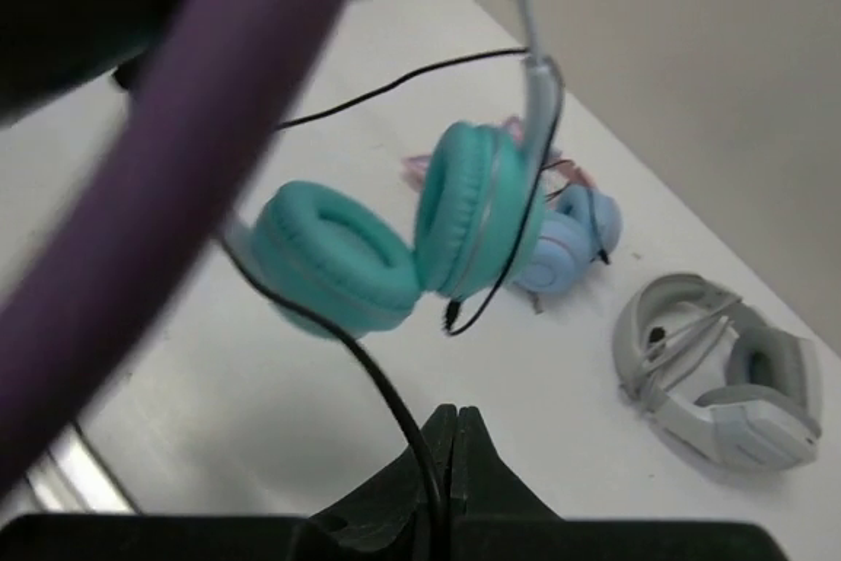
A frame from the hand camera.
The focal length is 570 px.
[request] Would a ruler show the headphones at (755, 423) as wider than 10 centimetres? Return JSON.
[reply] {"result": true}
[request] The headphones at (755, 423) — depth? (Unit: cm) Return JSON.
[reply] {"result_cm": 50}
